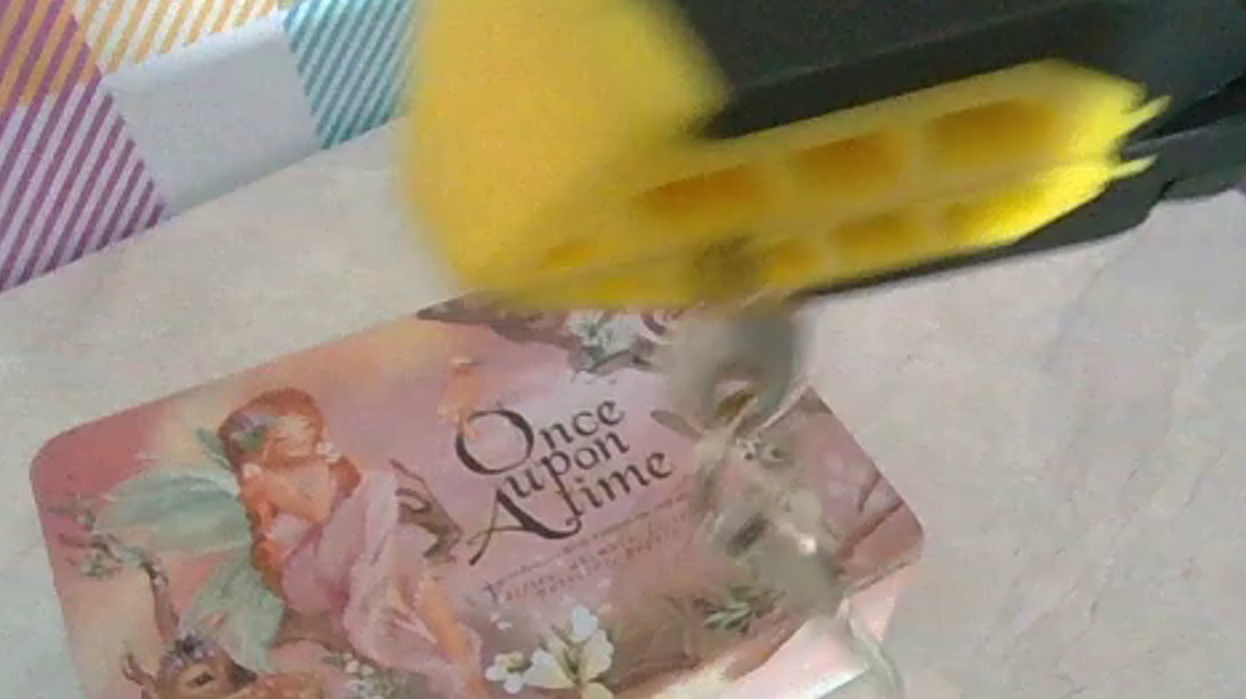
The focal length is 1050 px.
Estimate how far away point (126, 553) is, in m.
0.316
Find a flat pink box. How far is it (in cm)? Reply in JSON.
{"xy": [337, 550], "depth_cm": 32.4}
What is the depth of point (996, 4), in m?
0.067
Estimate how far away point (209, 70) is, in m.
0.508
